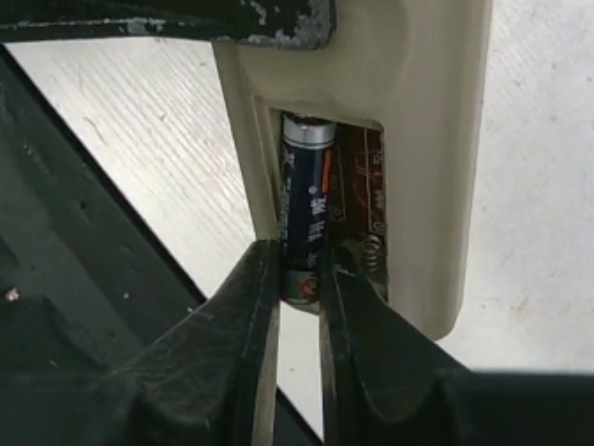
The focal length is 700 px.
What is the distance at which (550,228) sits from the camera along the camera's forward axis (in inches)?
13.51

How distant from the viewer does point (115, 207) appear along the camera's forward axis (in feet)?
1.192

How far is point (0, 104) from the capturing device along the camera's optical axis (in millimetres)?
357

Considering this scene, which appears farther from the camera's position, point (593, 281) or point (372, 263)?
point (593, 281)

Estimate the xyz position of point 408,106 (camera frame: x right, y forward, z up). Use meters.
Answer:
(0.017, 0.106, 0.018)

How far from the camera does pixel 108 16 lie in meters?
0.105

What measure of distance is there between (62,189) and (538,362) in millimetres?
261

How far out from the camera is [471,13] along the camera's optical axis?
96mm

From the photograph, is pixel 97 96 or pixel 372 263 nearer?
pixel 372 263

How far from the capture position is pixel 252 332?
0.096 metres

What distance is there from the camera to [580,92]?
0.329 m

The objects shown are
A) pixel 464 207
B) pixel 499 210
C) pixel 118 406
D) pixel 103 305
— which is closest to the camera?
pixel 118 406

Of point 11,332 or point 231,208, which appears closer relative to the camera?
point 231,208

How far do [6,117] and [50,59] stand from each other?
0.039m

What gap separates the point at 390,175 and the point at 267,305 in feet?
0.098

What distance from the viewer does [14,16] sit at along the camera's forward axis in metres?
0.109

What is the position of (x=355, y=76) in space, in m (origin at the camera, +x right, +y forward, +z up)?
(0.009, 0.105, 0.022)

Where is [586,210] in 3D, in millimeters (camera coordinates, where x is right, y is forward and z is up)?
(143, 340, 6)

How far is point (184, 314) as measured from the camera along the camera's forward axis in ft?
1.218

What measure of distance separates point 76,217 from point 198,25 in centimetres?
28.4

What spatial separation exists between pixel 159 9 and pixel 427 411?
0.079 meters

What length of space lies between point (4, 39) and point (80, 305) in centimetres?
28.1

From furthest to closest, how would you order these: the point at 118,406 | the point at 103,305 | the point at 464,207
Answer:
the point at 103,305 → the point at 464,207 → the point at 118,406
